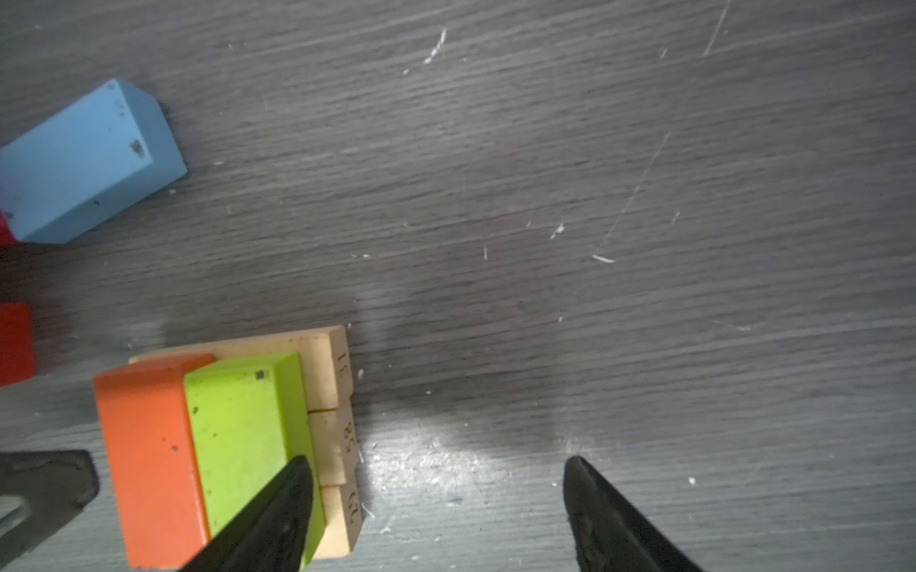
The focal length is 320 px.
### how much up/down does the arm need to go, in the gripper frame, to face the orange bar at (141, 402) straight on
1.4 cm up

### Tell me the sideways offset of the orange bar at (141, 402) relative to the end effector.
9.1 cm left

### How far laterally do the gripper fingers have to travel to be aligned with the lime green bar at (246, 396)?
5.6 cm left

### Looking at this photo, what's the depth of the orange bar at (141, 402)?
9.8 cm

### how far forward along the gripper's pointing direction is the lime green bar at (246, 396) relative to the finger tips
0.9 cm

